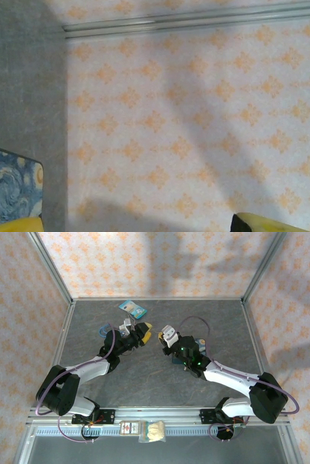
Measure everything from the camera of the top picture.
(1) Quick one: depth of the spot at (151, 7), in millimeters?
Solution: Approximately 756 millimeters
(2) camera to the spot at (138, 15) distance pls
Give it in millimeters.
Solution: Approximately 785 millimeters
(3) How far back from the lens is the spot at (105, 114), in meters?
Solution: Approximately 0.78 meters
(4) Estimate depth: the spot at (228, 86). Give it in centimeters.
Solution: Approximately 77 centimeters
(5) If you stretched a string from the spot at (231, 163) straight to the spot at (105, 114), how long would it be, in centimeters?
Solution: Approximately 34 centimeters
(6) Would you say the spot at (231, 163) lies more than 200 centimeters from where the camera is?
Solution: No
